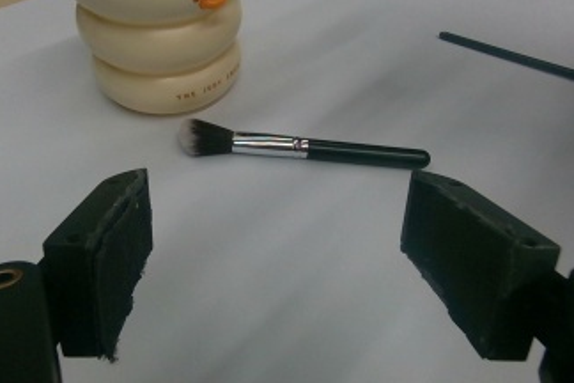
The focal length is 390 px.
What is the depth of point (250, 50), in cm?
30.9
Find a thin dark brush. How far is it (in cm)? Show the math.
Location: (206, 139)
Endpoints: (179, 137), (232, 137)
Size in pixels = 232 - 179 = 53 px
Real size ≈ 3.3 cm
Depth = focal length × real size / size in pixels = 390 × 3.3 / 53 = 24.3 cm
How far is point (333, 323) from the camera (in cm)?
17.7
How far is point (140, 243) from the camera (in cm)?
8.9
